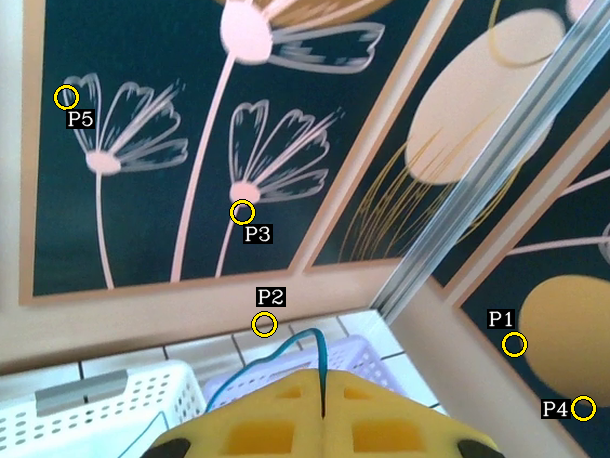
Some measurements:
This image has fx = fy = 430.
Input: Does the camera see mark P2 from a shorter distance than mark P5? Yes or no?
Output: no
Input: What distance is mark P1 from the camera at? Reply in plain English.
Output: The depth is 646mm.
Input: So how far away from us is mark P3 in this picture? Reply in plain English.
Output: Approximately 486mm.
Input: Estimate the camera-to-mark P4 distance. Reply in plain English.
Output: Somewhere near 569mm.
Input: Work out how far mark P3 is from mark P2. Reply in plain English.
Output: I get 256mm.
